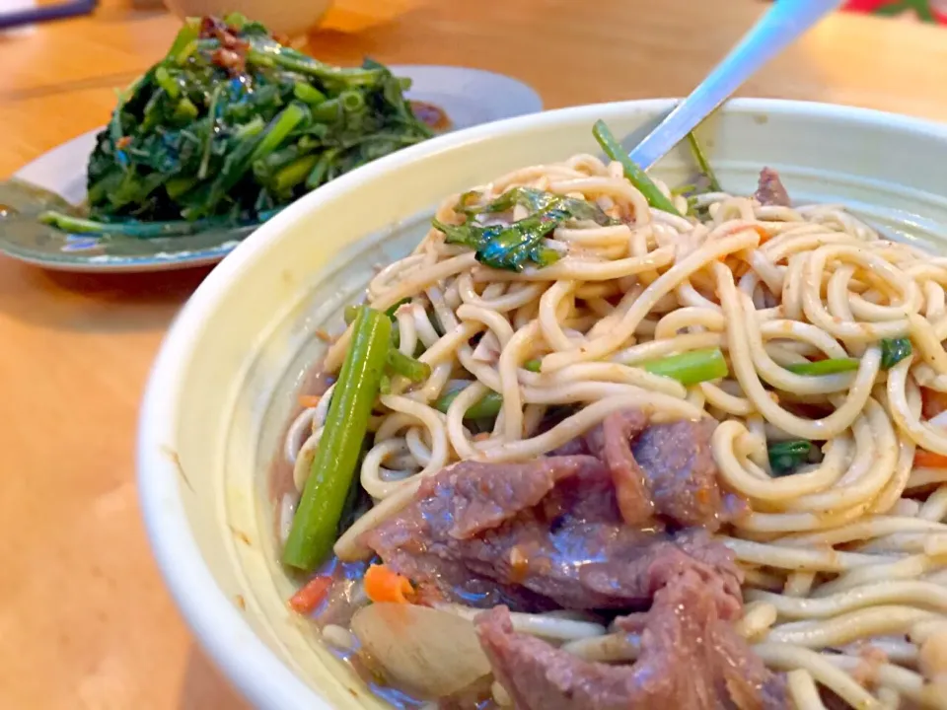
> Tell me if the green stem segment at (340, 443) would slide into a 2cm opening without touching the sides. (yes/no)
Yes.
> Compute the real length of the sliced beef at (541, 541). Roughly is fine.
7cm.
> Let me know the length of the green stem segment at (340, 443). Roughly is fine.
6cm.
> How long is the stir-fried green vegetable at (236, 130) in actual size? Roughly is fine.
13cm.
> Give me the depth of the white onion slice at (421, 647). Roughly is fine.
21cm.
